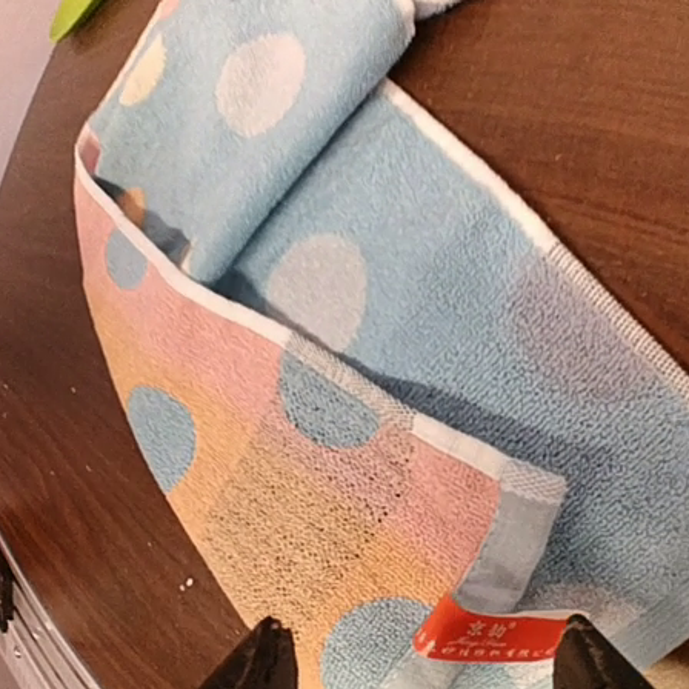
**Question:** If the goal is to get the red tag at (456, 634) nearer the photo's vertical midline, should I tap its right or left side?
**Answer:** Right

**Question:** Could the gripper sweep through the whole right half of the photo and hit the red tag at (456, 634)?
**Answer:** Yes

